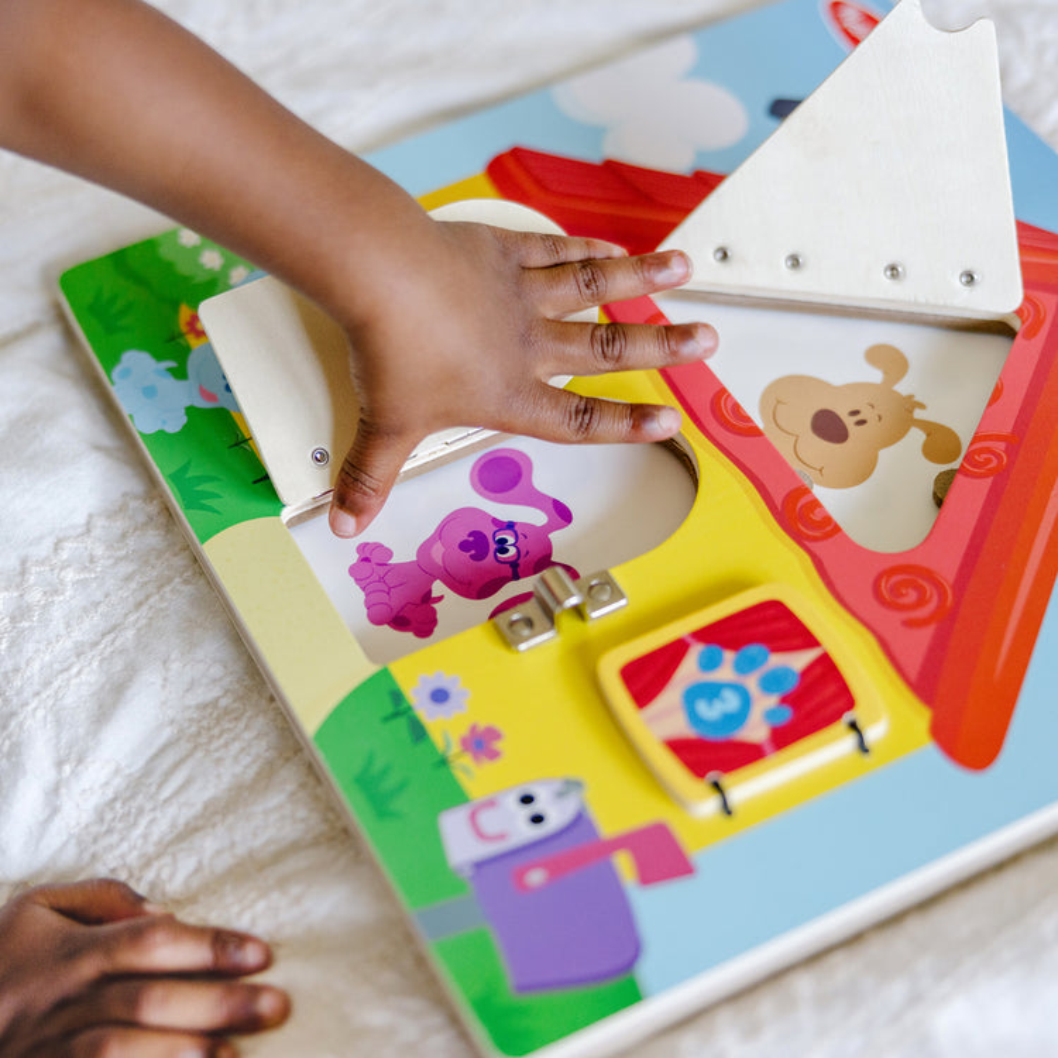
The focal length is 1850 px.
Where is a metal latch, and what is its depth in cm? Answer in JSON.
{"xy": [555, 601], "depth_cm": 48.4}
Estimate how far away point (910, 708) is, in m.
0.466
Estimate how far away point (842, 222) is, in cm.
54.8
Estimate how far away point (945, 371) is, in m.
0.543
